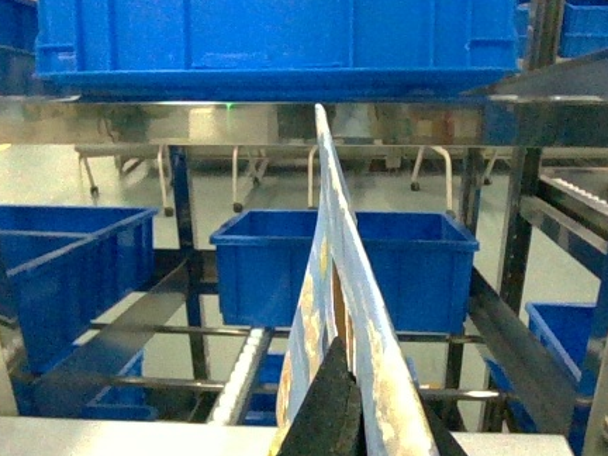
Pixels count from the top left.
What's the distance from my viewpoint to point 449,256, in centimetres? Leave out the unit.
100.1
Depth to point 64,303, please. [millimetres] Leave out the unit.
927
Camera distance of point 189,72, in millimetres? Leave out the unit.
459
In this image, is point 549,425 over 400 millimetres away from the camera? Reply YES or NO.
YES
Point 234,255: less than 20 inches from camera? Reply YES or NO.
NO
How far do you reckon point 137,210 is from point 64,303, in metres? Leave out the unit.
0.442
